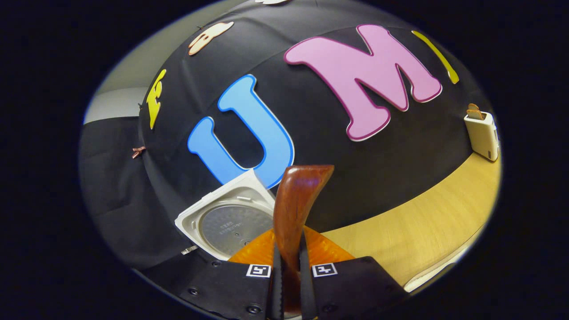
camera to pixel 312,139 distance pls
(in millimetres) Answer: 298mm from the camera.
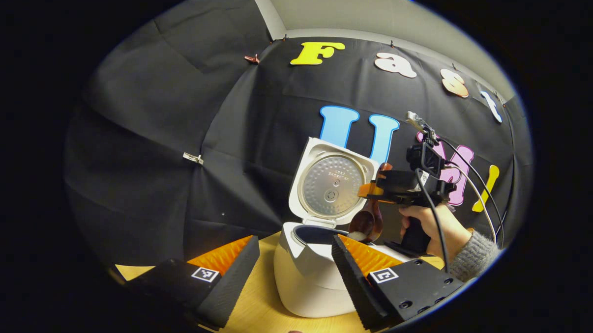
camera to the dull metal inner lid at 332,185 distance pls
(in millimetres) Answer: 437mm from the camera.
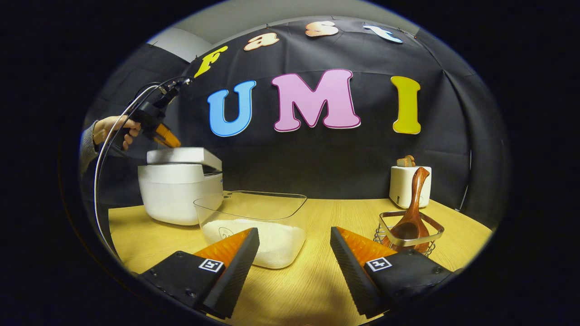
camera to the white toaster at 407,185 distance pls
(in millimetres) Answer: 369mm from the camera.
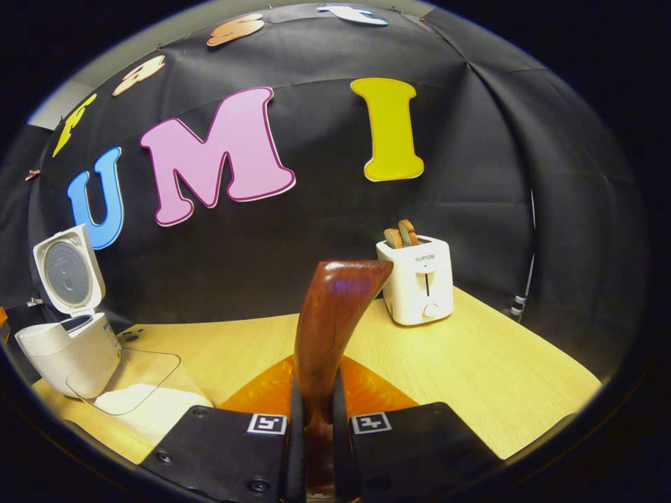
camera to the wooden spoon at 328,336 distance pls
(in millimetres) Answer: 80mm from the camera.
